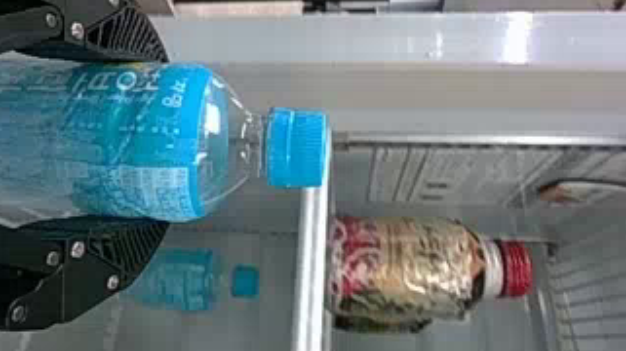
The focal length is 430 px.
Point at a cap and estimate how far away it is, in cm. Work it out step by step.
Position in the image: (297, 129)
Edge pixels: (293, 185), (299, 111)
Apparent size = sqrt((299 - 293)^2 + (185 - 111)^2) = 74 px
True size ≈ 2.9 cm
Depth = focal length * true size / apparent size = 430 * 2.9 / 74 = 16.9 cm
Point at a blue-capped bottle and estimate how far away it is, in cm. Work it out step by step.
Position in the image: (121, 139)
Edge pixels: (136, 214), (142, 64)
Apparent size = sqrt((142 - 136)^2 + (214 - 64)^2) = 150 px
True size ≈ 5.3 cm
Depth = focal length * true size / apparent size = 430 * 5.3 / 150 = 15.2 cm
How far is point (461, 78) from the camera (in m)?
0.24
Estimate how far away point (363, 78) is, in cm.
25.2
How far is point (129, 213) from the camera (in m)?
0.15
